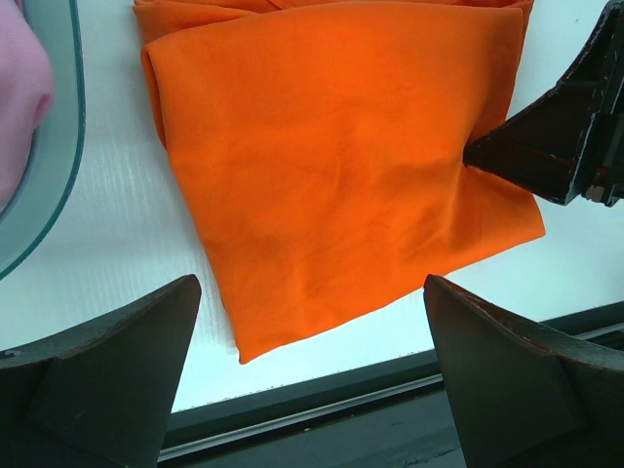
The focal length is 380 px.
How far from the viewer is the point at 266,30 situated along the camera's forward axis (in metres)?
0.187

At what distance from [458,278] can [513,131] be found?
12.1cm

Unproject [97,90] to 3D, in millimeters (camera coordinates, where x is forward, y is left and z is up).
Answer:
(189, 109, 75)

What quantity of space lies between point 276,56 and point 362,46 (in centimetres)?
5.2

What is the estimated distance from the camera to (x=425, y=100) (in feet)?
0.787

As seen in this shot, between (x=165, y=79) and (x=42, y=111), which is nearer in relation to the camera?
(x=42, y=111)

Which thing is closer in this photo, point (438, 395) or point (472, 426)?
point (472, 426)

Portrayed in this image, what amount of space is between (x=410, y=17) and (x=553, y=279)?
270mm

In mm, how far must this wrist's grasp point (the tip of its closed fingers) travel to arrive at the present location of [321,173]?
97

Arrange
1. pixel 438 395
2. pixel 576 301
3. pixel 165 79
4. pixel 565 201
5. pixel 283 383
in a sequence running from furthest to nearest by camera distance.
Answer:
pixel 576 301, pixel 438 395, pixel 283 383, pixel 565 201, pixel 165 79

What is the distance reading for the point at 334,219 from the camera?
0.238 meters

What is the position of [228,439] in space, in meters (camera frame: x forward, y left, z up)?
(0.258, 0.058, -0.135)

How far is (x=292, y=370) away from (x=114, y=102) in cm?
19.5

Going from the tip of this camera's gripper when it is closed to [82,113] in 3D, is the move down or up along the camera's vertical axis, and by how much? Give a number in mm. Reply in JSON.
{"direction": "up", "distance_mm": 59}

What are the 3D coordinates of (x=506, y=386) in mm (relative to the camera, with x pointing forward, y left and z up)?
(86, -44, -33)

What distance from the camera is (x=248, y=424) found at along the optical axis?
0.262 metres

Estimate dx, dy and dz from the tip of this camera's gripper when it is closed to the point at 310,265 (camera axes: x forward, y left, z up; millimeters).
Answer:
(88, 1, 1)

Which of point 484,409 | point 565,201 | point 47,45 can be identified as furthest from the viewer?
point 565,201

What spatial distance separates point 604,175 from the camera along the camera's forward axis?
0.201 m

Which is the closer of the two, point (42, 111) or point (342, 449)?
point (42, 111)

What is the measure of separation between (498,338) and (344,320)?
0.554 feet

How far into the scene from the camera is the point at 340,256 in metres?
0.244

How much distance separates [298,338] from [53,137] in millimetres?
171

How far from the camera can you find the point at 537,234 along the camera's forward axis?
0.284 metres

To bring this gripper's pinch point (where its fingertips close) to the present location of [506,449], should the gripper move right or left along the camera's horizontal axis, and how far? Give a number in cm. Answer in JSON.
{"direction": "right", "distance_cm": 4.5}

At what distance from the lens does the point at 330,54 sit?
203 millimetres

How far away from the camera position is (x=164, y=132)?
0.637ft
